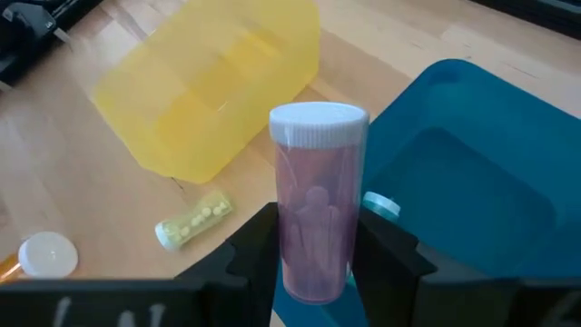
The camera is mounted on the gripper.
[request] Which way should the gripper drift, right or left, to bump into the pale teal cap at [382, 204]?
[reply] right
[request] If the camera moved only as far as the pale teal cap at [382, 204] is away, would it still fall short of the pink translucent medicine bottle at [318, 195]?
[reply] no
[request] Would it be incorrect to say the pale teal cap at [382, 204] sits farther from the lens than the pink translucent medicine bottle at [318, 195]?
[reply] no
